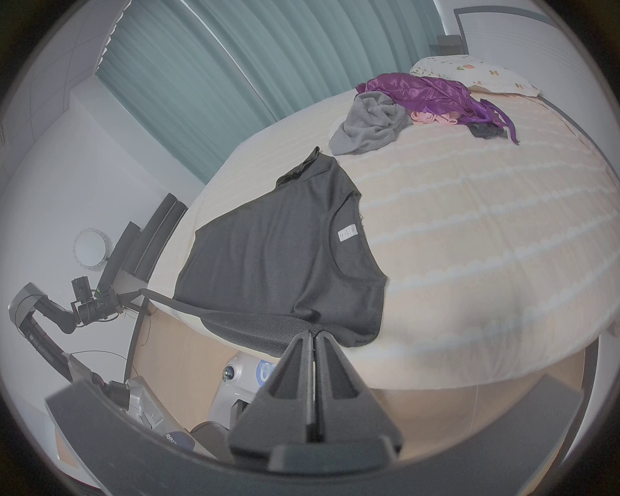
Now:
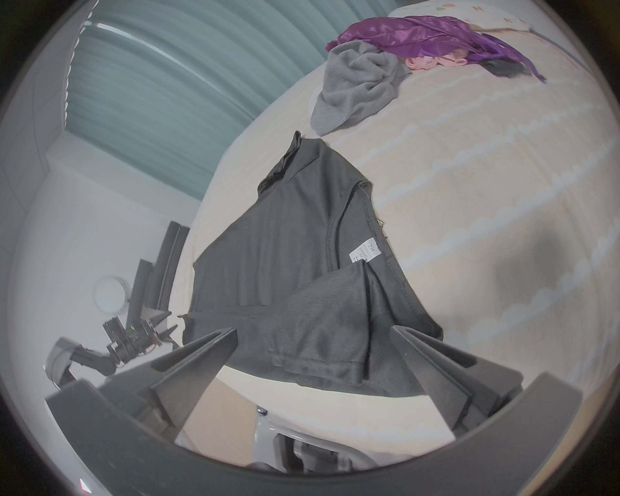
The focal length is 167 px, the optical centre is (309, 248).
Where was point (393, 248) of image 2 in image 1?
[365, 232]
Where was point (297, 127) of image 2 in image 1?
[317, 142]
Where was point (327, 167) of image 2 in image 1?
[334, 178]
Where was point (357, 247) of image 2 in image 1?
[344, 228]
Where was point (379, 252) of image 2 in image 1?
[356, 233]
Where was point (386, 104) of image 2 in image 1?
[386, 144]
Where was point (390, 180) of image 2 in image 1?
[373, 194]
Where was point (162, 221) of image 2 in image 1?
[159, 191]
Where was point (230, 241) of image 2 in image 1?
[242, 216]
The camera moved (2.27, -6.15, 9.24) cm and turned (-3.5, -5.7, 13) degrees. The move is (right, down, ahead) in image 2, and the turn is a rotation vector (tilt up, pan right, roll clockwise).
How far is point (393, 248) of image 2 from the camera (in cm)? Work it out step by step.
Same point in image 1: (365, 232)
Lens distortion: small
Without the rotation = (365, 232) rotated by (3.5, 5.7, -13) degrees = (378, 206)
Parallax in y = 206 - 248 = -42 px
Pixels from centre = 206 - 248 = -42 px
Depth = (focal length * move down - pixels from centre * move ahead) / parallax = (167 * (-6.15) - (-42) * 9.24) / (-42) = (-1027.05 - (-388.08)) / (-42) = -638.97 / (-42) = 15.2 cm
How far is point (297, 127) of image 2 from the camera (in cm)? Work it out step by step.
Same point in image 1: (317, 142)
Lens distortion: too large to triangulate
Depth: about 39.3 cm
